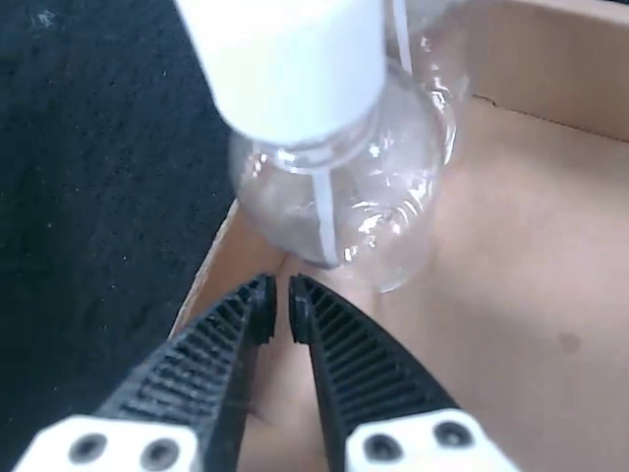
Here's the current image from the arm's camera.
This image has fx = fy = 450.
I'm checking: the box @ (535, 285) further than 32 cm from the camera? No
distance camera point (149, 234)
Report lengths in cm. Around 19.2 cm
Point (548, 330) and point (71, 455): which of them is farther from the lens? Point (548, 330)
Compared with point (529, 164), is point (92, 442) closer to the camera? Yes
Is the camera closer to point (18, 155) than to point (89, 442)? No
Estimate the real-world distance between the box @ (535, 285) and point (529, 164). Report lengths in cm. Around 4.2 cm
